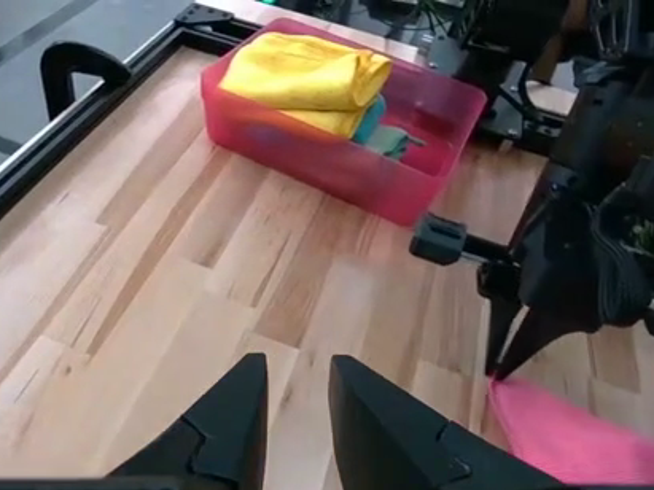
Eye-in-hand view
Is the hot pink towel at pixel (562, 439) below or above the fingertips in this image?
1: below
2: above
1
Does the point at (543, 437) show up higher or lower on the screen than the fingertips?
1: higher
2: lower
2
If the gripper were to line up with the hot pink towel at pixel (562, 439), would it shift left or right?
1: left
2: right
2
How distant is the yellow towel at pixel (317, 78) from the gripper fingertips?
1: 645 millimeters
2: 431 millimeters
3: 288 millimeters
2
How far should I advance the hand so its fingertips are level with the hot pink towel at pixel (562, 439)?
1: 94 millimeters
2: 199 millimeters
2
